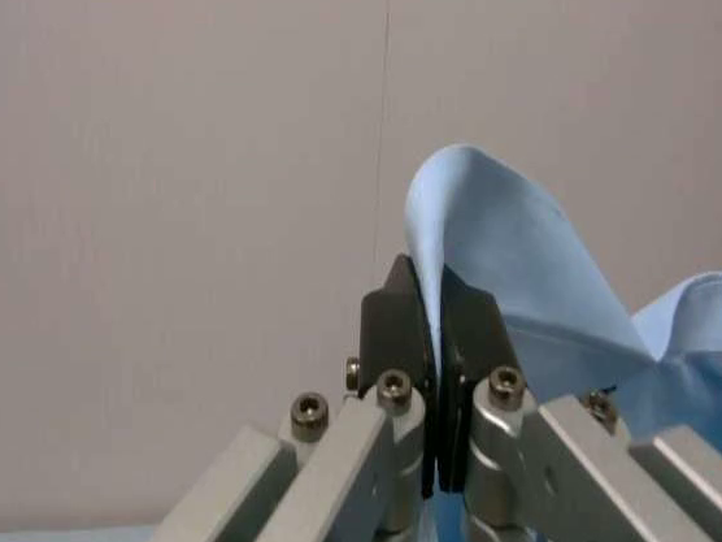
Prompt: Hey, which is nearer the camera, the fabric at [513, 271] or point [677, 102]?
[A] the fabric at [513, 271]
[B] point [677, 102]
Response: A

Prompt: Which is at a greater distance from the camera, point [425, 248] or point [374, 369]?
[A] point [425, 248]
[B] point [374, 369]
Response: A

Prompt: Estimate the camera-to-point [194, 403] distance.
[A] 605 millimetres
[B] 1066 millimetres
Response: A

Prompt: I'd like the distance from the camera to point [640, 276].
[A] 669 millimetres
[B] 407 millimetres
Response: A

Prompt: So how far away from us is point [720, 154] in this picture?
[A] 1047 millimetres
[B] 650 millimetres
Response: B

